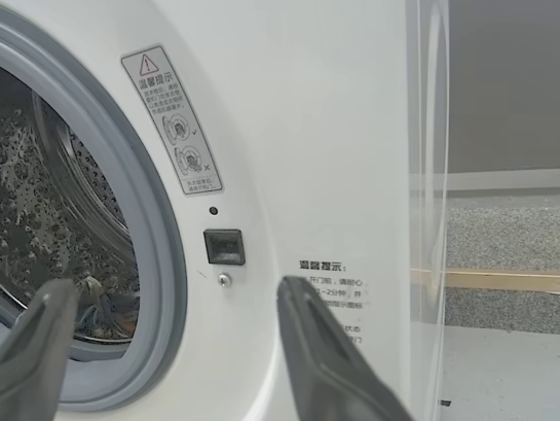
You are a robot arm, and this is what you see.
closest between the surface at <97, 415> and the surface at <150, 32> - the surface at <150, 32>
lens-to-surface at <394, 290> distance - 9.9 in
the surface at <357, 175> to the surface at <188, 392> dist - 8.3 in
